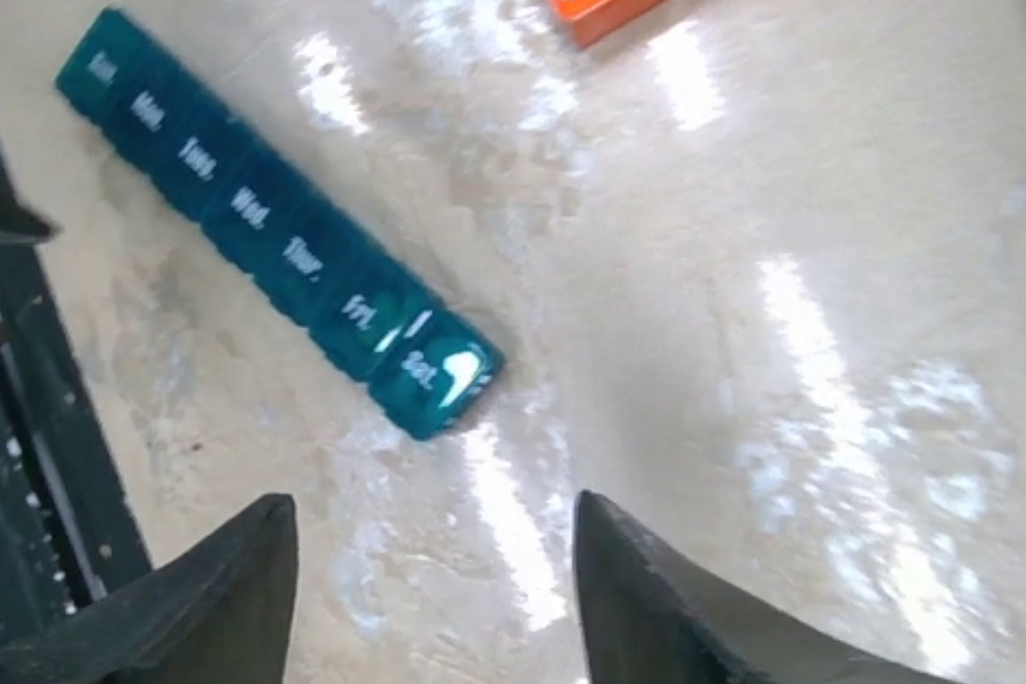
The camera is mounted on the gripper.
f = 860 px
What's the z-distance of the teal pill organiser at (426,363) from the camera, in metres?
0.279 m

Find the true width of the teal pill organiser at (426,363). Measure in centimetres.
3.6 cm

